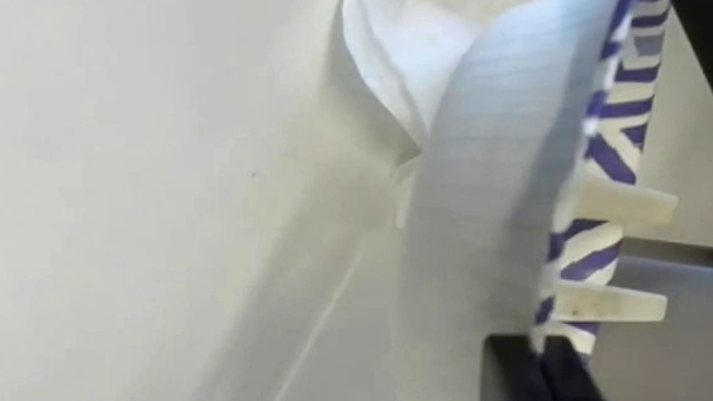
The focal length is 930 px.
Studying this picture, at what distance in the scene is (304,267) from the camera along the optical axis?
353 millimetres

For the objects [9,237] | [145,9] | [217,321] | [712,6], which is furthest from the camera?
[712,6]

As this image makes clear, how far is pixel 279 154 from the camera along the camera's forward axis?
13.41 inches

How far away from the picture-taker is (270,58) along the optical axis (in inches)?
13.14

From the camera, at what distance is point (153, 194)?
30.4 cm

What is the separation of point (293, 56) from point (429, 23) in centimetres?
6.5

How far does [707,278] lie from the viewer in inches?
17.59

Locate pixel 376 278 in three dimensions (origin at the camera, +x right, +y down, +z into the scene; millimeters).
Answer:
(8, 33, 382)

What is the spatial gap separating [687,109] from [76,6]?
0.396m

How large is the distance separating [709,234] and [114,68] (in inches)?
17.39

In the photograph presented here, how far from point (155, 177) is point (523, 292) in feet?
0.550

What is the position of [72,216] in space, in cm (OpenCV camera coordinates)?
(-8.7, 0.5, 28.5)

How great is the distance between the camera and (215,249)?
324 millimetres

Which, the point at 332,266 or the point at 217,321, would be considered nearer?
the point at 217,321

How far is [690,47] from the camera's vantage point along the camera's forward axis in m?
0.554

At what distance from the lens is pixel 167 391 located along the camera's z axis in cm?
31.4

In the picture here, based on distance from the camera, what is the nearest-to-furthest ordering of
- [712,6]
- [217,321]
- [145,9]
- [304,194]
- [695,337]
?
[145,9] → [217,321] → [304,194] → [695,337] → [712,6]

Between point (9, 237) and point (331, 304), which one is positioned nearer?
point (9, 237)

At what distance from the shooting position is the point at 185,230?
314mm

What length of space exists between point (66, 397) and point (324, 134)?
0.444 ft

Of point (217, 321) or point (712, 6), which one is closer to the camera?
point (217, 321)

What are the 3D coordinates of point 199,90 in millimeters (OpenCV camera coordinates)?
(-52, -36, 313)

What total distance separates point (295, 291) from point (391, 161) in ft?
0.229
